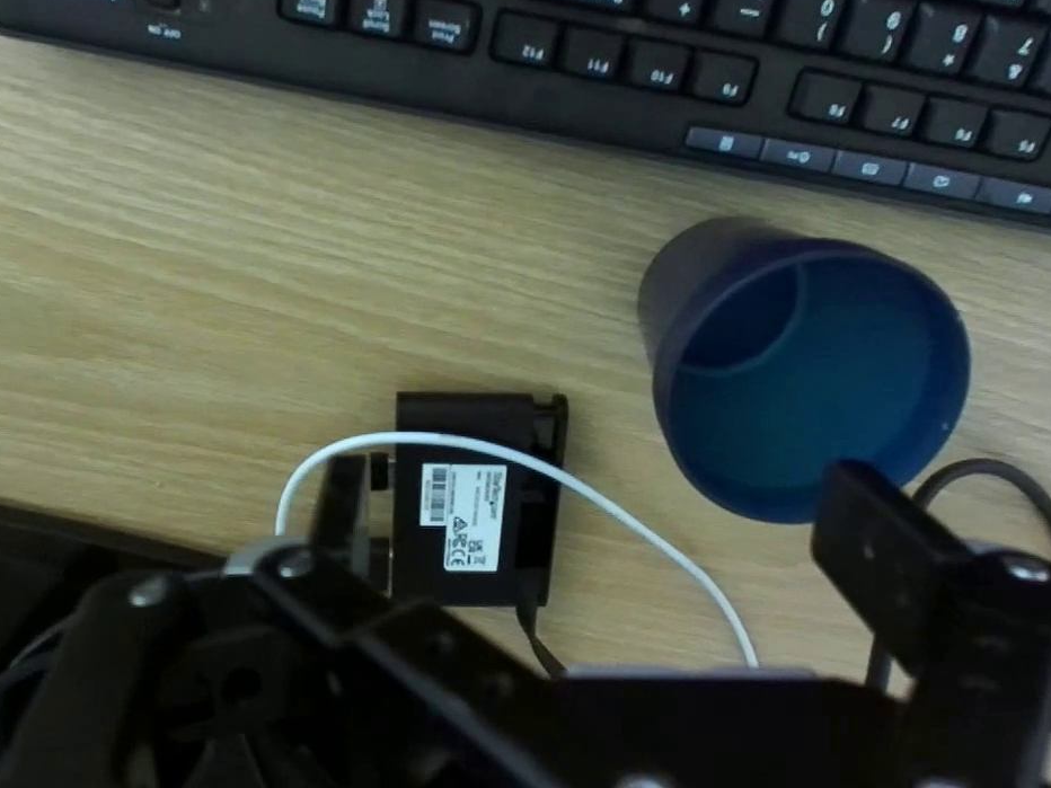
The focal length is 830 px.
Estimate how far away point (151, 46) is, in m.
0.241
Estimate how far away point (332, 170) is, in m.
0.271
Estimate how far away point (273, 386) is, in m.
0.303
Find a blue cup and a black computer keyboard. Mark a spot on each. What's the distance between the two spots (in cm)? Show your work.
Blue cup: pixel (806, 341), depth ~ 27.5 cm
Black computer keyboard: pixel (952, 93), depth ~ 23.9 cm
Gap across the image ~ 7.4 cm
Depth gap = 27.5 - 23.9 = 3.6 cm
Straight-line distance = sqrt(gap across the image**2 + depth gap**2) = sqrt(7.4**2 + 3.6**2) = 8.2 cm
